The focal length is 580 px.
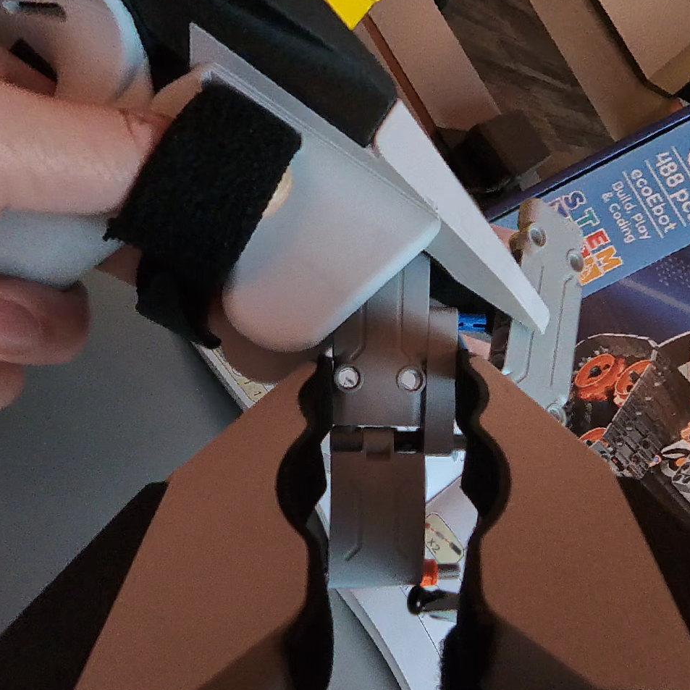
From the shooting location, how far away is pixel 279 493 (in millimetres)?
91

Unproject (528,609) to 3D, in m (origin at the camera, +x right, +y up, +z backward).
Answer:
(0.023, -0.033, -0.067)

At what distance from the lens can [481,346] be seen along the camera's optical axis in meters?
0.16

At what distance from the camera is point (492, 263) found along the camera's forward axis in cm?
13.8

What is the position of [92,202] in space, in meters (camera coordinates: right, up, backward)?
(-0.043, 0.024, -0.111)

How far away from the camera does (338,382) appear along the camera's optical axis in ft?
0.46

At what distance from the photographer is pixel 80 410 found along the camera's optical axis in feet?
0.66

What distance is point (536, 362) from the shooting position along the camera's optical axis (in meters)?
0.15

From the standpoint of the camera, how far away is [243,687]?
64 millimetres

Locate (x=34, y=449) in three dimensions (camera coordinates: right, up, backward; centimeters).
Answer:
(-9.3, -3.4, -18.7)

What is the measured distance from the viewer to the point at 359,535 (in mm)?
138

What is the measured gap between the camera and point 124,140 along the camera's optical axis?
0.11m
